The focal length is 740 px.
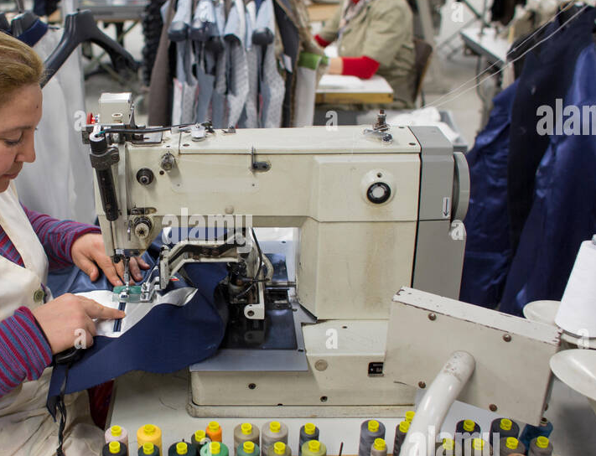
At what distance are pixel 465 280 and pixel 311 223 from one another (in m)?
1.55

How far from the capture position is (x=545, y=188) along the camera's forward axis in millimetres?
2501

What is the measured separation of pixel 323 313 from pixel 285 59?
6.11 feet

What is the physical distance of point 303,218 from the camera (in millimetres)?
1594

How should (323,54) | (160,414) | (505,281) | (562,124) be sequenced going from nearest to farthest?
(160,414) < (562,124) < (505,281) < (323,54)

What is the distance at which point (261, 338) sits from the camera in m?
1.55

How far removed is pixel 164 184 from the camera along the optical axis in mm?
1522

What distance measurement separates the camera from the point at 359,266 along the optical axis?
1.59m

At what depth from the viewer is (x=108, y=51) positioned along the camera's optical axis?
2580 millimetres

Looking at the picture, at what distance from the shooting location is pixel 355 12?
413 centimetres

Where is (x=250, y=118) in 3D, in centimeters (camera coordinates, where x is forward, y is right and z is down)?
(324, -21, -47)

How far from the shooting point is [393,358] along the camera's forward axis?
1262 mm

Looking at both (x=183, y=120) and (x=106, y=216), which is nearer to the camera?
(x=106, y=216)

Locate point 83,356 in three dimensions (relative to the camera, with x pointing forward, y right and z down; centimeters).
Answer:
(141, -42, 25)

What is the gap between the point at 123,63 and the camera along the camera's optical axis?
2.56m

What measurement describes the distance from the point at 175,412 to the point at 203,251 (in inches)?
13.6

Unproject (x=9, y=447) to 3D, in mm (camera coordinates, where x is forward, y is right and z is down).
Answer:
(1416, -579, 441)

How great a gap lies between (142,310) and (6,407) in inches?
13.4

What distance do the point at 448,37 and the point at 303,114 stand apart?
197 inches

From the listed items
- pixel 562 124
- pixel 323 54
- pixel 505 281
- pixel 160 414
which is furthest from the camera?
pixel 323 54

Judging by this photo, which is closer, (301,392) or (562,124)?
(301,392)

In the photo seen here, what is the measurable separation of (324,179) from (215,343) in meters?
0.39

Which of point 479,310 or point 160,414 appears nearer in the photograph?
point 479,310
